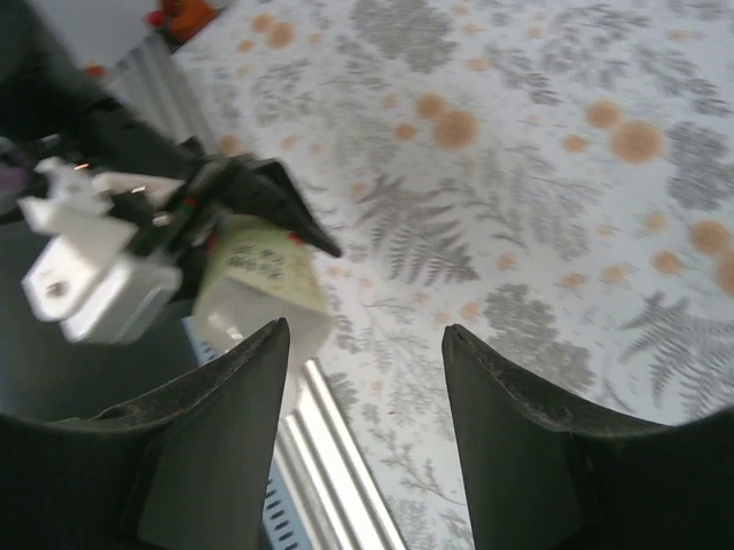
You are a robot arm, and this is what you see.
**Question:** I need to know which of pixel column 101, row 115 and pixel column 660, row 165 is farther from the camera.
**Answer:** Pixel column 660, row 165, it's more distant.

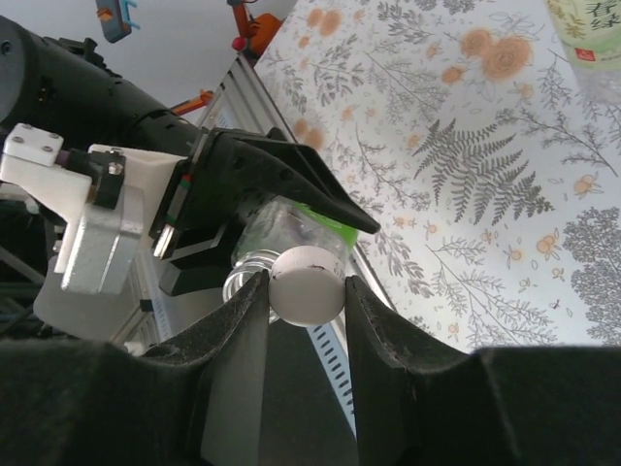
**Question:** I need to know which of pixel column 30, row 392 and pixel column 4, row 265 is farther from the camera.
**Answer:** Pixel column 4, row 265, it's more distant.

